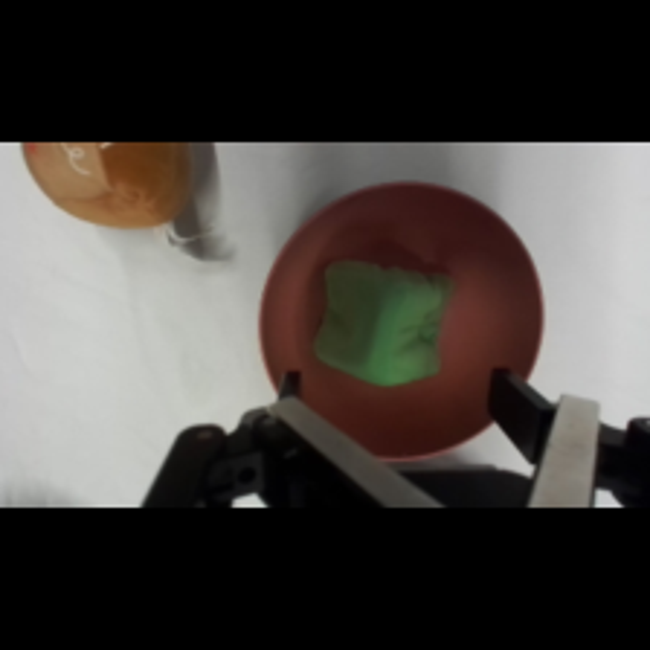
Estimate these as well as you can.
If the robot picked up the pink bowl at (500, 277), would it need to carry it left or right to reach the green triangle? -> left
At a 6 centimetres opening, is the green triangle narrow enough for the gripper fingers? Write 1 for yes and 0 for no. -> 0
